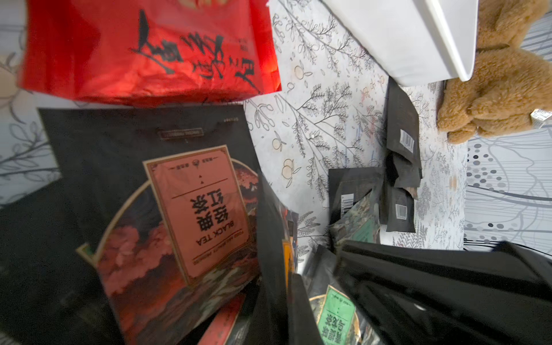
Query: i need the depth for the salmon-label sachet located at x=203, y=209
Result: 0.088 metres
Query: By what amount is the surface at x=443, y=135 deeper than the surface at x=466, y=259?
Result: 0.287 metres
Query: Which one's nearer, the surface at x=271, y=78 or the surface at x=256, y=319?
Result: the surface at x=256, y=319
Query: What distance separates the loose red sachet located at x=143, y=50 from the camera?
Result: 0.063 metres
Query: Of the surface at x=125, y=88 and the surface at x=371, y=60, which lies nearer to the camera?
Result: the surface at x=125, y=88
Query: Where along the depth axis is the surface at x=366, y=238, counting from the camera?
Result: 0.189 metres
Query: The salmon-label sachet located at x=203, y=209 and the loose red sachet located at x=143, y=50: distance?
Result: 0.059 metres
